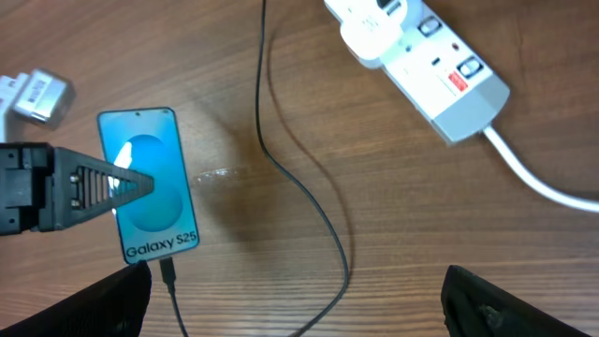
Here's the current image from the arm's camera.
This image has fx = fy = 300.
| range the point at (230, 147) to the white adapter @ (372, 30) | 209 millimeters |
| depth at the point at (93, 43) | 478 millimeters |
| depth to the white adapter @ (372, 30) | 264 millimeters |
